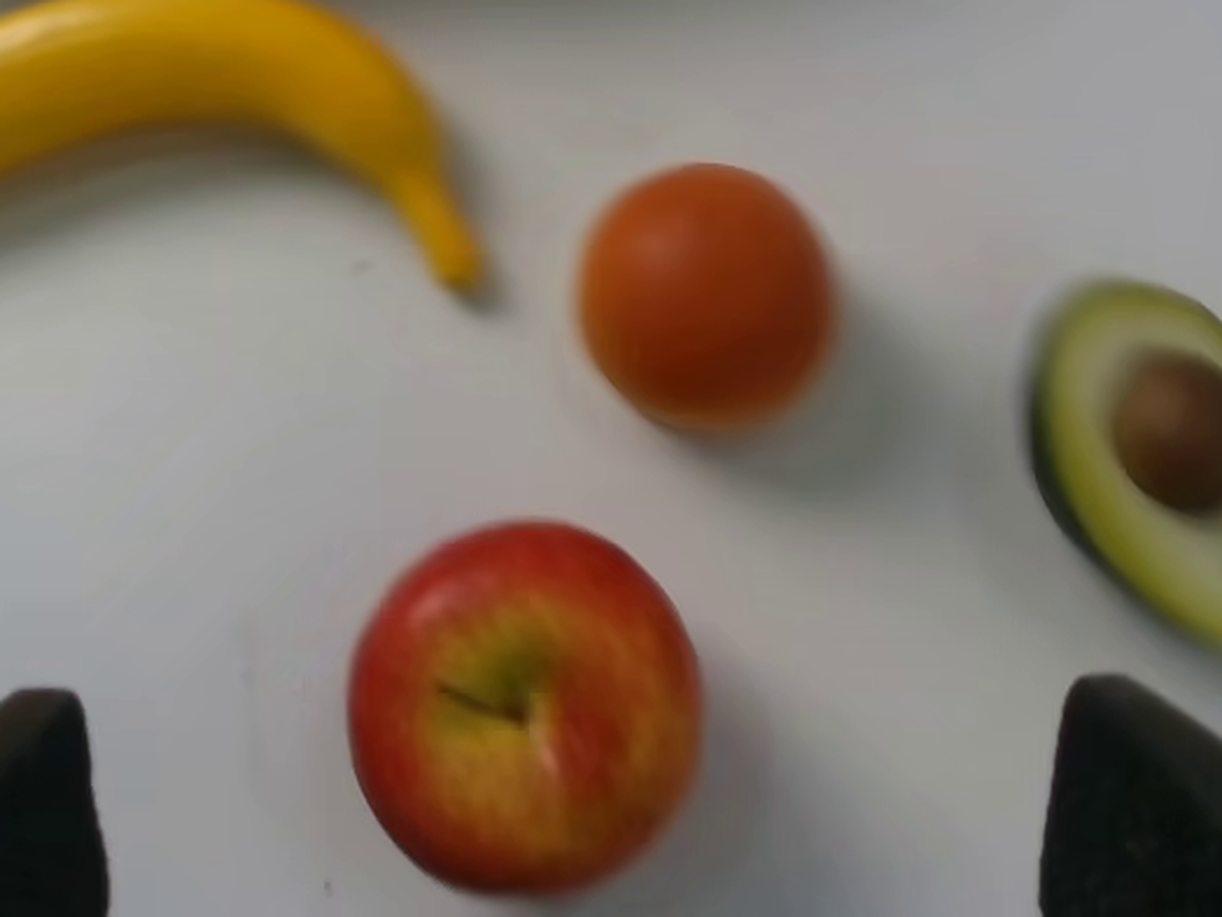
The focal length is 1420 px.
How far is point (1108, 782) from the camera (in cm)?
10.7
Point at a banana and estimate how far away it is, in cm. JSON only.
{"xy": [54, 75], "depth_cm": 38.2}
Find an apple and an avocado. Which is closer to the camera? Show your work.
Apple: at (525, 673), depth ≈ 29.4 cm
Avocado: at (1148, 402), depth ≈ 34.0 cm
Compare the depths: 29.4 < 34.0
Answer: apple
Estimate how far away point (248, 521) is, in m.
0.39
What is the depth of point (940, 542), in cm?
38.4
